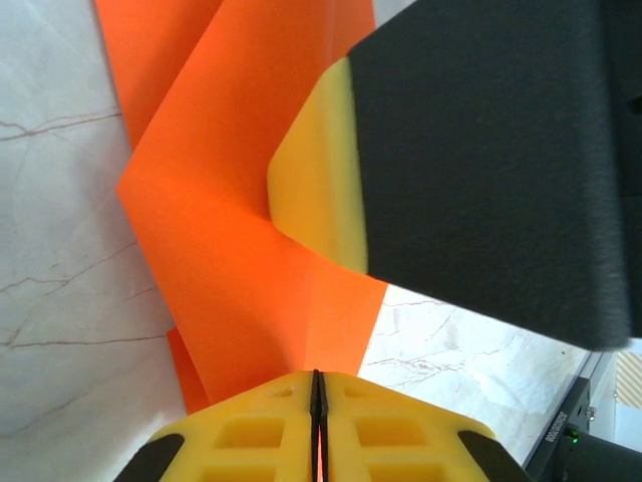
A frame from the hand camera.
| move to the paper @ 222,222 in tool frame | Left 0.9 inches, then up 1.3 inches, then forward 0.8 inches. |
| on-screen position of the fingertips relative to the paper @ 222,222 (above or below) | Below. |
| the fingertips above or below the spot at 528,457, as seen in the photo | Above. |
